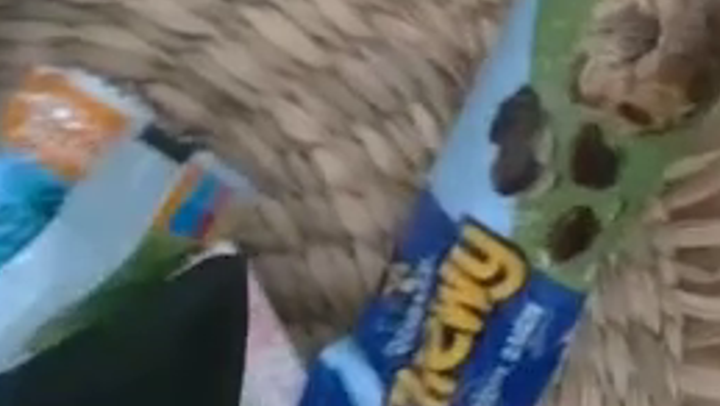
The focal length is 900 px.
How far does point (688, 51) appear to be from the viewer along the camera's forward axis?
117 millimetres

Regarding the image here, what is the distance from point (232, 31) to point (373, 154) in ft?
0.101

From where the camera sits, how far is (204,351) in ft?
0.290

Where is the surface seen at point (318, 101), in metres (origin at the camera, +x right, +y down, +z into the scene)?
(-0.007, -0.017, 0.149)

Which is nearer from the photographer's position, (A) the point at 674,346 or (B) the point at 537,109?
(B) the point at 537,109

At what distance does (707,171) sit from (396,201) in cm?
5.2

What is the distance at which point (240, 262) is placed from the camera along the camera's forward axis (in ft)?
0.341

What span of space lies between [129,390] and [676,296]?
0.345ft

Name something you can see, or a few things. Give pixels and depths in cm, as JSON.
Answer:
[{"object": "green-wrapped Chewy bar", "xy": [618, 115], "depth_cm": 12.0}]

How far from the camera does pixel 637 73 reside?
0.118 meters

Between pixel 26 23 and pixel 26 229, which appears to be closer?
pixel 26 229

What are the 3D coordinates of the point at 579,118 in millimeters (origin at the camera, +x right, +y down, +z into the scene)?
(31, -12, 121)

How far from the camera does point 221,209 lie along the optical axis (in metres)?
0.148

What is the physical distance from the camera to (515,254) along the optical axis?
0.418 ft

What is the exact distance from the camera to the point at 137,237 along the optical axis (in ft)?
0.448

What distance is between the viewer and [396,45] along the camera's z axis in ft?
0.475

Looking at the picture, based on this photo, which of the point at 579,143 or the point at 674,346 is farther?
the point at 674,346
